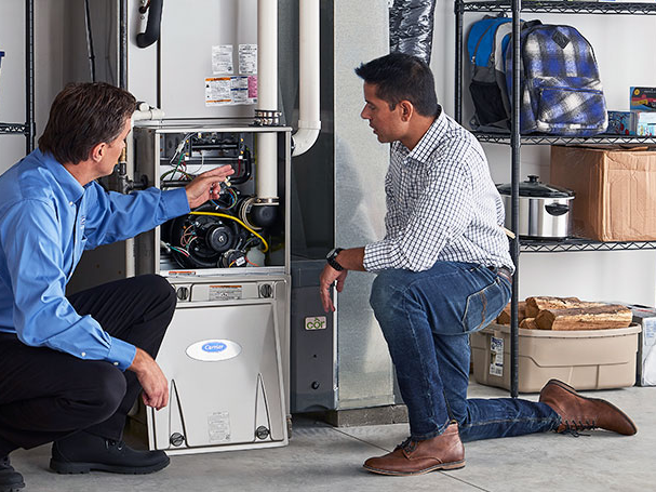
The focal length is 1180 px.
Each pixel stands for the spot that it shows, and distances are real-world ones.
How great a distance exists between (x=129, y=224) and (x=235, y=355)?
589mm

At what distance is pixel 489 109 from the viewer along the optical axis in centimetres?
485

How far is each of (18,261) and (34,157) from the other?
0.41 metres

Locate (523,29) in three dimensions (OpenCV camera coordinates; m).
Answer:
(0.82, -0.90, 4.89)

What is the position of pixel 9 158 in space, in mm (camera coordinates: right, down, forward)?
(-1202, -330, 4475)

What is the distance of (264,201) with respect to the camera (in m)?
3.87

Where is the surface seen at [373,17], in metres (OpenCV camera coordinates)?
(0.16, -0.79, 4.07)

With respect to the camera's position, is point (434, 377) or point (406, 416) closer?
point (434, 377)

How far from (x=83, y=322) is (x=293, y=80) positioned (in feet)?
4.69

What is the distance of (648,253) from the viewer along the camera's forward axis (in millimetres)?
5450

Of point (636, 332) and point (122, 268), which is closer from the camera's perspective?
point (122, 268)

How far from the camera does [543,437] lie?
402cm

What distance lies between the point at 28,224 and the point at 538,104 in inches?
94.0

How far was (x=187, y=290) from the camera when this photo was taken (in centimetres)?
379

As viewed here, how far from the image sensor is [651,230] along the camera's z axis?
15.8ft

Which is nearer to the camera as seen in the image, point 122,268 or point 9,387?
point 9,387

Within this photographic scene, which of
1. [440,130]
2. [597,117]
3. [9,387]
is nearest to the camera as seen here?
[9,387]

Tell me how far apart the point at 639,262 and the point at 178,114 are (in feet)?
8.35

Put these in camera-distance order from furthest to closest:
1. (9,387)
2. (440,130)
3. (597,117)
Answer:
(597,117) → (440,130) → (9,387)

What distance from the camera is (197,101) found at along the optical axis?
388 centimetres

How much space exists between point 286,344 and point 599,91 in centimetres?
179

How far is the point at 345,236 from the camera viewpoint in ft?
13.4

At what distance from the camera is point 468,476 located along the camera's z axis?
3556 millimetres
